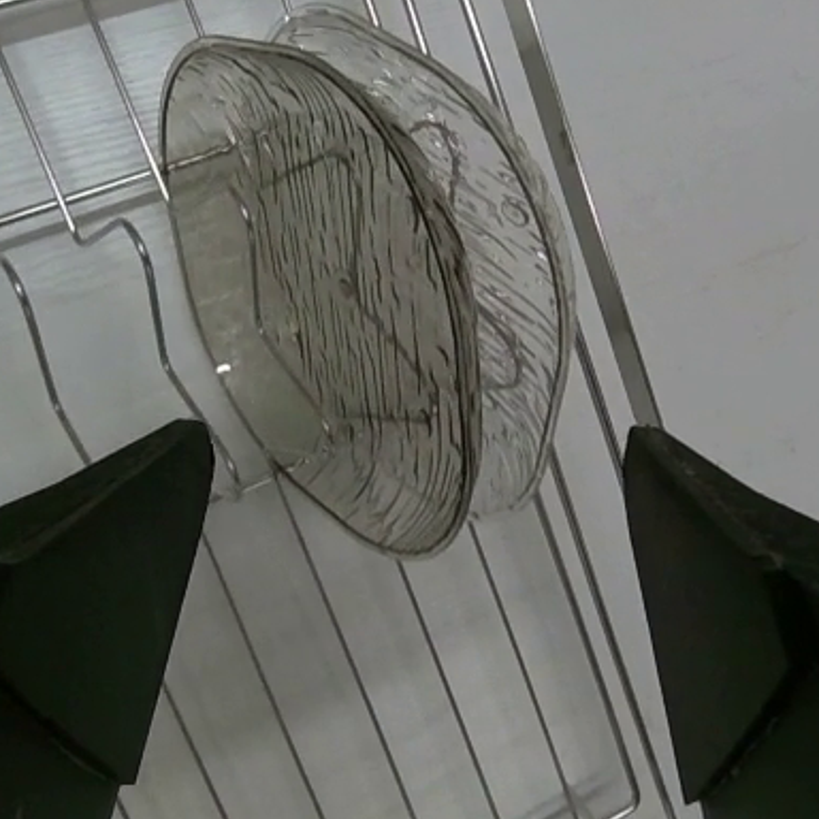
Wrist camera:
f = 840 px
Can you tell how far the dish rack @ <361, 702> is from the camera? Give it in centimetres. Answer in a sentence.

It's roughly 33.2 cm from the lens.

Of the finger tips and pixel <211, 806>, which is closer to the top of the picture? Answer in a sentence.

The finger tips are nearer the top of the picture than pixel <211, 806>.

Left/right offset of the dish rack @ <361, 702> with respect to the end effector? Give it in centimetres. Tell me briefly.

About 2.7 cm left, I think.

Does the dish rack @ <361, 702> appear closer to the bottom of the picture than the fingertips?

Yes.

